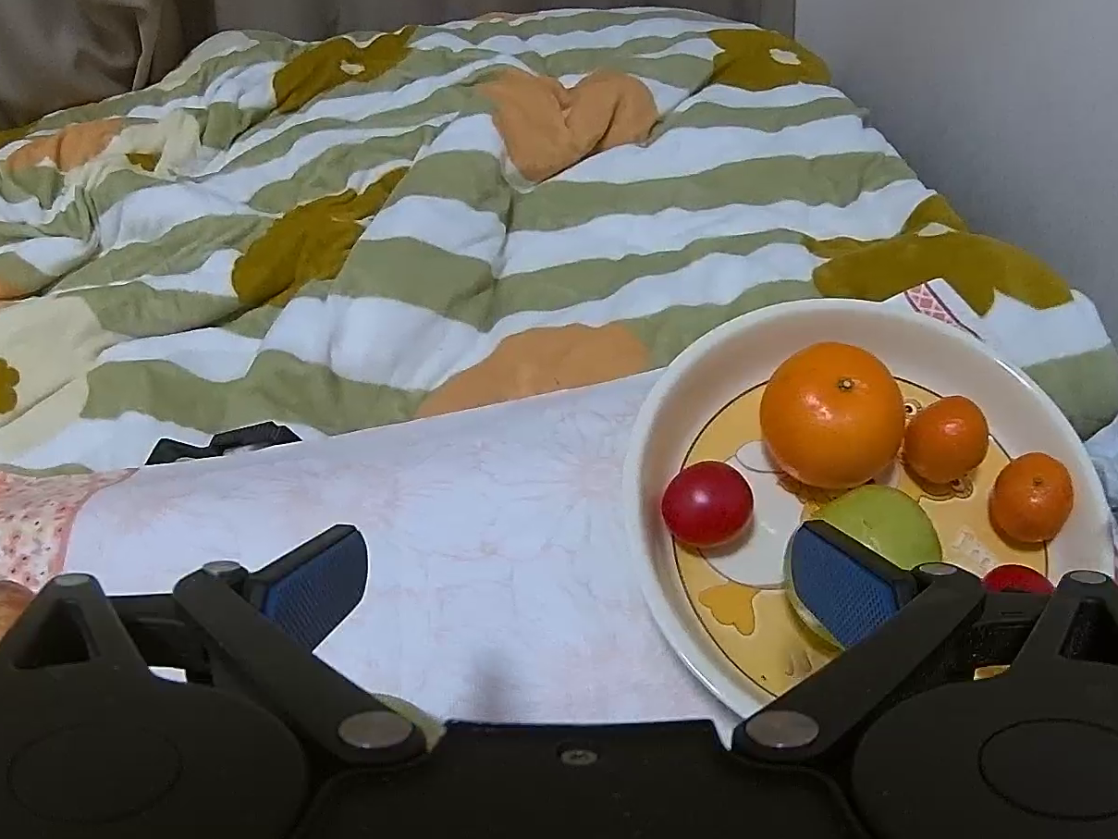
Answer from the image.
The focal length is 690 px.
Would the cherry tomato at pixel (706,504) be too wide to fit between fingers spread 2.9 inches apart?
Options: No | Yes
No
Would a person carrying the cherry tomato at pixel (706,504) over to the green fruit at pixel (880,516) have to move it toward the right or the left side of the photo?
Options: right | left
right
